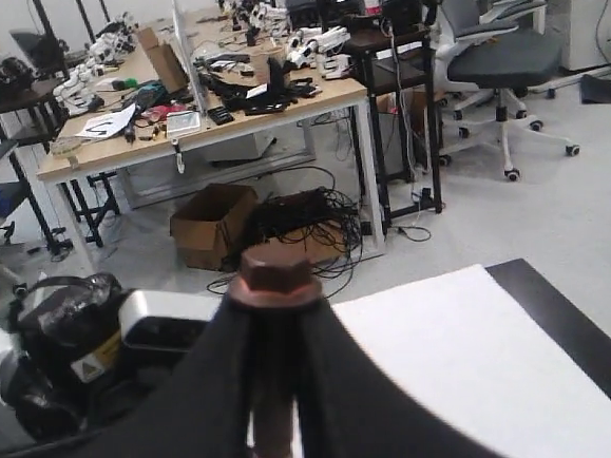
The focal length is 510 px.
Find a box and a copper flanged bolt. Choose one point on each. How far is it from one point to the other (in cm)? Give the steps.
Box: at (206, 228), depth ≈ 222.4 cm
Copper flanged bolt: at (274, 280), depth ≈ 10.7 cm
Offset across the image ≈ 34.1 cm
Depth offset = 222.4 − 10.7 = 211.7 cm
Total distance = √(offset across the image² + depth offset²) = √(34.1² + 211.7²) = 214.4 cm
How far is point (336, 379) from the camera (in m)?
0.079
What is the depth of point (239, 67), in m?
2.454
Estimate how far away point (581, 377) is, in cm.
67.5
